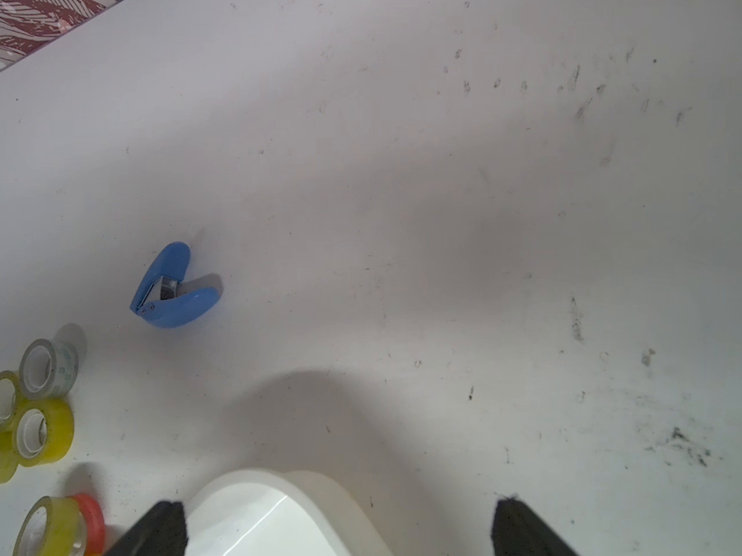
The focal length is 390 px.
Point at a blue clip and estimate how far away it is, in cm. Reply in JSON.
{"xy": [168, 308], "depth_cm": 27.7}
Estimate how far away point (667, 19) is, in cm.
21.5
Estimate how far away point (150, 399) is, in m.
0.29
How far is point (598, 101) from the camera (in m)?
0.22
